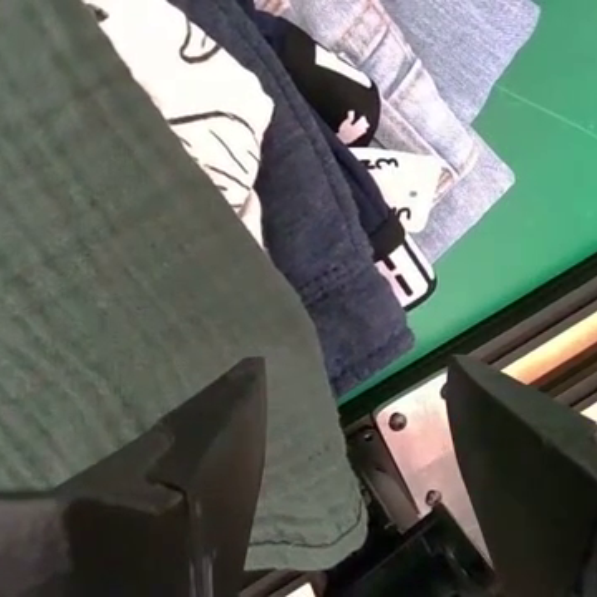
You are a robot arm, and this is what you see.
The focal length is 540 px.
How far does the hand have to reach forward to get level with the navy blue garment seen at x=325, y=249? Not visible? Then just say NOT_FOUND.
6.5 centimetres
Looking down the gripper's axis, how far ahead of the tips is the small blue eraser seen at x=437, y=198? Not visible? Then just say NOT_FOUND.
NOT_FOUND
